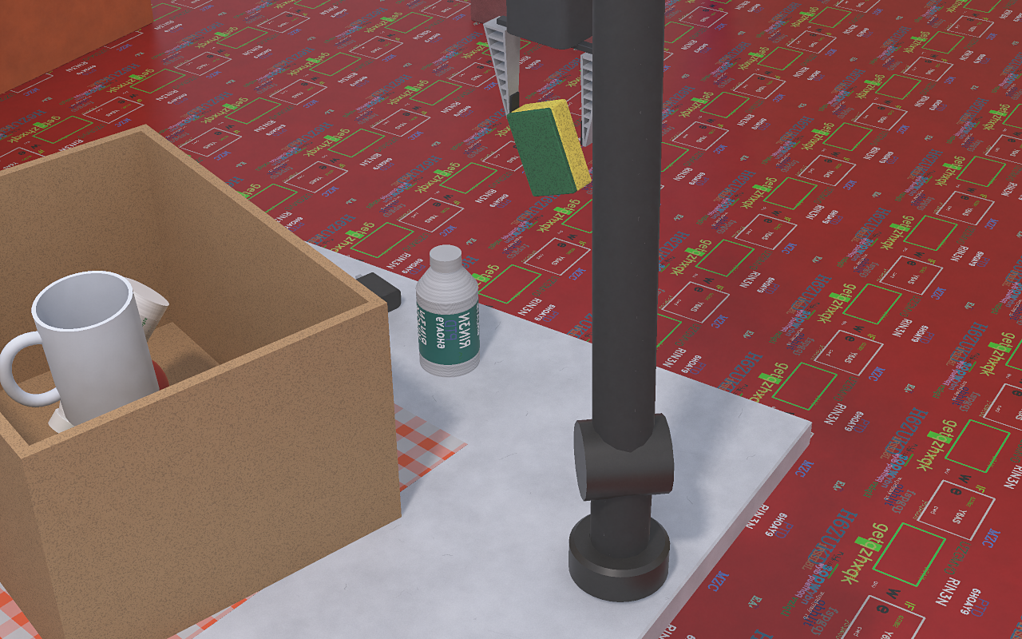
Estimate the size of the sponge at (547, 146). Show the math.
Actual size ≈ 9.0 cm
Opposite edges: (534, 103), (563, 193)
Size in pixels = √((563 − 534)² + (193 − 103)²) = 95 px
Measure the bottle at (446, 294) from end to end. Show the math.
Actual size ≈ 13.2 cm
Opposite edges: (445, 244), (450, 377)
Size in pixels = √((450 − 445)² + (377 − 244)²) = 133 px
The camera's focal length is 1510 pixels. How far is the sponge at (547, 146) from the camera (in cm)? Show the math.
Distance = focal length × actual size / size in pixels = 1510 × 9.0 / 95 = 143.1 cm
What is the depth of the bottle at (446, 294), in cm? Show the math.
Distance = focal length × actual size / size in pixels = 1510 × 13.2 / 133 = 149.9 cm
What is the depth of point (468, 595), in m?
1.214
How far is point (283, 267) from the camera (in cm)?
127.6
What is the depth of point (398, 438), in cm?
138.3
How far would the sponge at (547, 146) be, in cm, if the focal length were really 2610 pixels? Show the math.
Distance = focal length × actual size / size in pixels = 2610 × 9.0 / 95 = 247.3 cm
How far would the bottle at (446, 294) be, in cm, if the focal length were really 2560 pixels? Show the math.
Distance = focal length × actual size / size in pixels = 2560 × 13.2 / 133 = 254.1 cm
